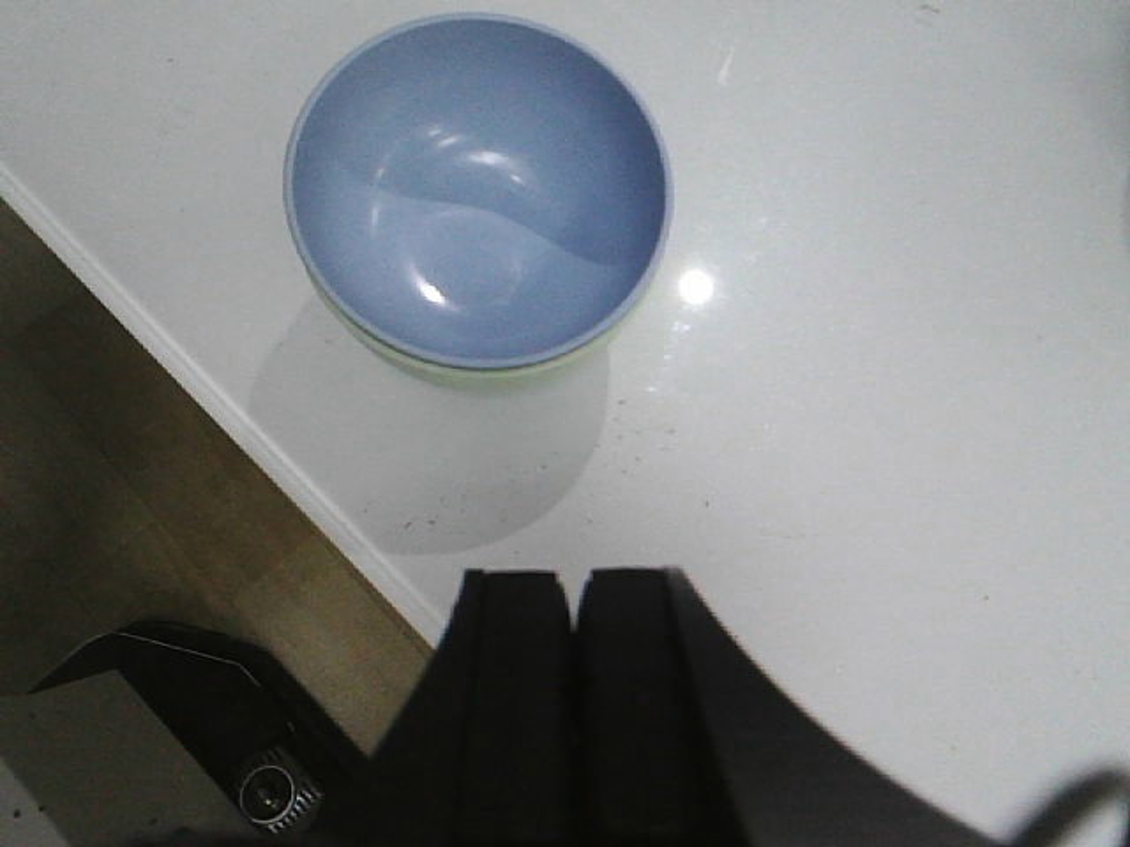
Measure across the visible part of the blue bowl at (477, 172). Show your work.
Real size: about 13.4 cm
Edge pixels: (286, 192), (666, 192)
Apparent size = 666 - 286 = 380 px
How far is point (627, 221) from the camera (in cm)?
33.6
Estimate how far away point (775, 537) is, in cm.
33.8
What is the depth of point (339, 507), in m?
0.332
